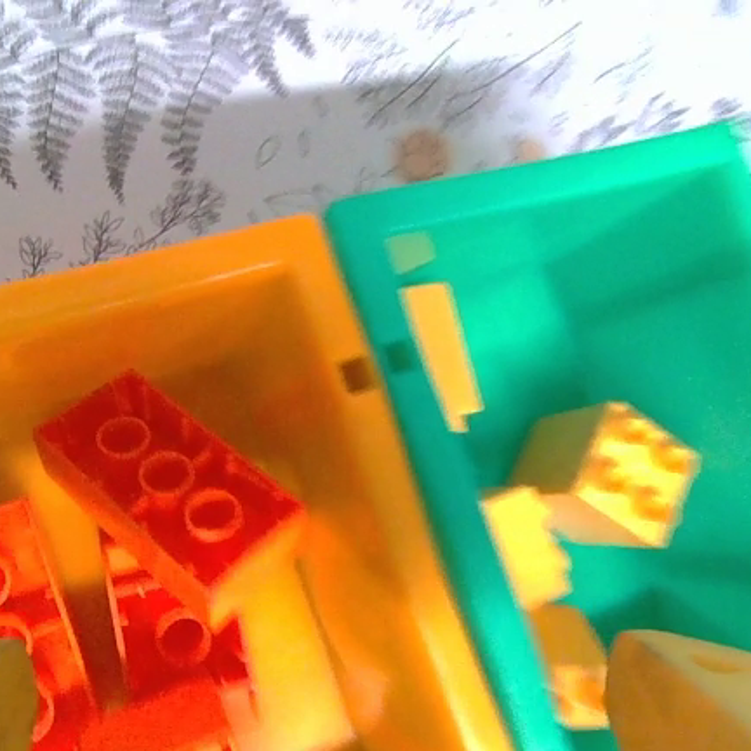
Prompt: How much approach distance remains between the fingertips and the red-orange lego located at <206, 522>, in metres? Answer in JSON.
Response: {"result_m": 0.061}

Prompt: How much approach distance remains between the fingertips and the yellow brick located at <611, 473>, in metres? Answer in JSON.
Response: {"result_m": 0.097}

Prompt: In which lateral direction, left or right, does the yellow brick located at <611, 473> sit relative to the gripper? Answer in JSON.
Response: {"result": "right"}

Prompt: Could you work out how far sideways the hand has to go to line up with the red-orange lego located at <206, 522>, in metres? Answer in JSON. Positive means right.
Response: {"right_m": -0.026}

